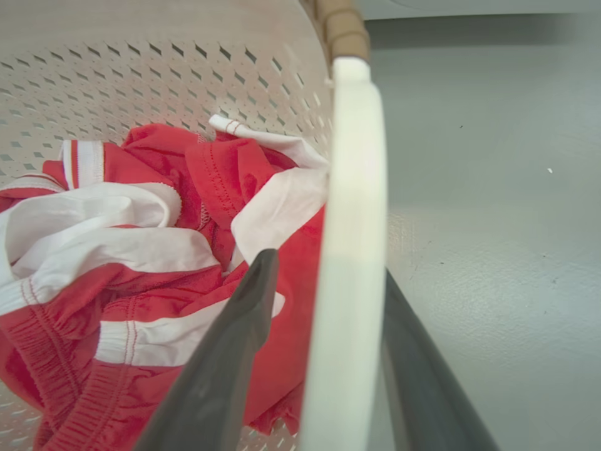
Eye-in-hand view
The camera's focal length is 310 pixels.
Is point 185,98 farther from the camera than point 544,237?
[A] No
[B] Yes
B
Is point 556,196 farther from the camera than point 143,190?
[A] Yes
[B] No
B
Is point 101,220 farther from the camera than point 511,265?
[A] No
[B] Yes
B
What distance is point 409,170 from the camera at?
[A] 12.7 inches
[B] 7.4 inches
B
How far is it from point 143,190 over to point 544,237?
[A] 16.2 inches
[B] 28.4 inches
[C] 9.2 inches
C
